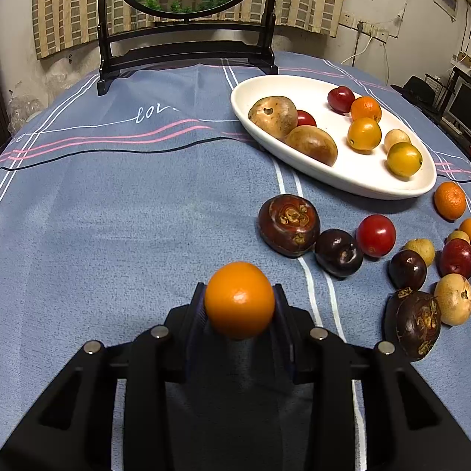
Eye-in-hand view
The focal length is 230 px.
**Question:** Would the NumPy slice img[:, img.shape[1] // 2:] include the part of the white dish near (350, 178)?
**Answer:** yes

**Question:** If this photo were rotated 90 degrees counterclockwise, would the white dish near (350, 178) end up nearer the top or bottom?
**Answer:** top

